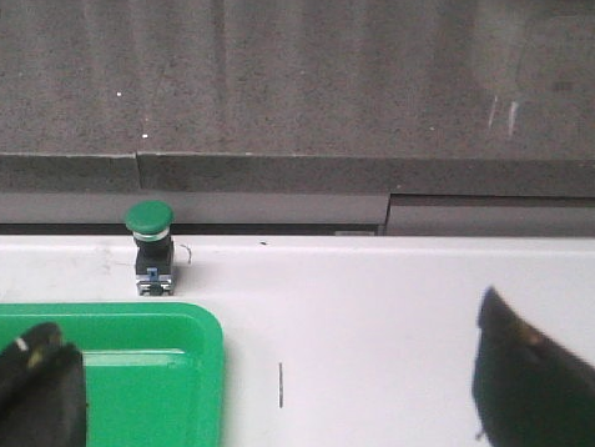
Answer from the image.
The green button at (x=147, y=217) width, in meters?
Around 0.037 meters.
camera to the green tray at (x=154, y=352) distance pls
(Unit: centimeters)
Around 47.1 centimeters.
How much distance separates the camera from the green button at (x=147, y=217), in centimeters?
Around 48.9 centimeters.
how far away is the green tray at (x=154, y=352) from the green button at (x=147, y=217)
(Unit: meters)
Around 0.104 meters.
